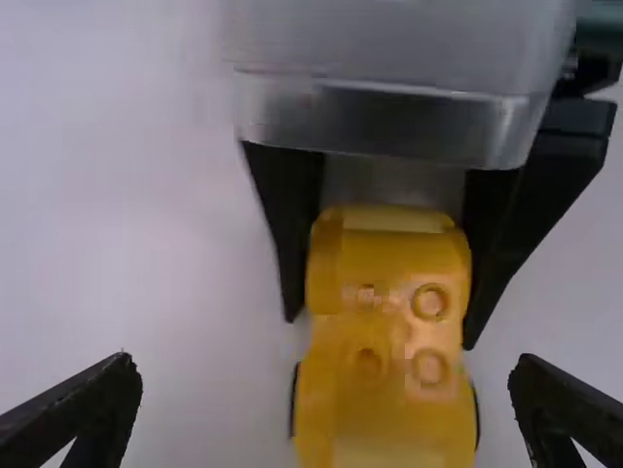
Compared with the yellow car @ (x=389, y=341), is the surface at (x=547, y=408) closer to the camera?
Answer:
Yes
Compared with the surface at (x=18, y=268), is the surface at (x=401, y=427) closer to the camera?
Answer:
Yes
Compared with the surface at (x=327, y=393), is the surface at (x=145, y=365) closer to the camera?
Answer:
No
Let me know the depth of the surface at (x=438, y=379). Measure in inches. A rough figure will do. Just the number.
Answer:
5
